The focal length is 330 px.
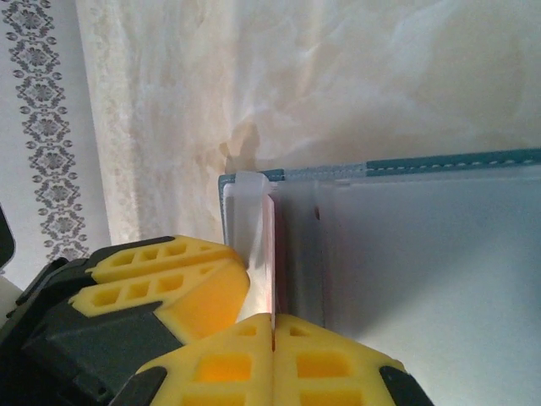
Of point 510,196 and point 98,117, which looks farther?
point 98,117

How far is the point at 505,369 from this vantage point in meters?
0.070

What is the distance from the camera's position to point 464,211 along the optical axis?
0.072 metres

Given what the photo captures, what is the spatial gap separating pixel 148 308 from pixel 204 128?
4.39 inches

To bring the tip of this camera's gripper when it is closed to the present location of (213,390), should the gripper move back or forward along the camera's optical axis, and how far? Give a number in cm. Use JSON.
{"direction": "back", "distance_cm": 3.6}

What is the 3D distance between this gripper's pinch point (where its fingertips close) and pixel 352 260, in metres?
0.031

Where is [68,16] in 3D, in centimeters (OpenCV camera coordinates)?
(-36.3, -34.1, 59.1)

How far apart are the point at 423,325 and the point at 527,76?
2.33 inches

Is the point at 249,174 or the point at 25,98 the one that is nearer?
the point at 249,174

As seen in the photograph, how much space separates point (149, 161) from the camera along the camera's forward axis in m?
0.301

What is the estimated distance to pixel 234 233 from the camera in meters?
0.155

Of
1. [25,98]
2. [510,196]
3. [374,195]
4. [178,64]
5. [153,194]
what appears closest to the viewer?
[510,196]

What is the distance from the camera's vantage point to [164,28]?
0.719 ft

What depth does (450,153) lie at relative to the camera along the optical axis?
76 millimetres

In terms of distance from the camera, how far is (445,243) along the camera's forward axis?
0.076m

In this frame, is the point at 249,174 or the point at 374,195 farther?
the point at 249,174

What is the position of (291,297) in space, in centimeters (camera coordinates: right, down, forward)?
(0.8, 3.5, 12.7)

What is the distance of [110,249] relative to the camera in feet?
0.529

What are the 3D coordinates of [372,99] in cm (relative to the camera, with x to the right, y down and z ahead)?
(2.8, -3.0, 9.2)

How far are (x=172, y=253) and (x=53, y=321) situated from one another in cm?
5.3

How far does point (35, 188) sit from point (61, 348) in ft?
1.960

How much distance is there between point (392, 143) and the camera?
89mm

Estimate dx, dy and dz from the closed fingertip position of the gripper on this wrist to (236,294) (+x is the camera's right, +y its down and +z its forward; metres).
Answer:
(-0.014, 0.000, 0.041)

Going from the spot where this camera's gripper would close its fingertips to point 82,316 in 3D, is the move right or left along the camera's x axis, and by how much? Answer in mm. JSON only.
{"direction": "left", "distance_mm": 65}

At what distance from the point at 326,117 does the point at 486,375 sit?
0.266ft

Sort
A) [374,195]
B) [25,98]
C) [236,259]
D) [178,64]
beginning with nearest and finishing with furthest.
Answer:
[374,195] → [236,259] → [178,64] → [25,98]
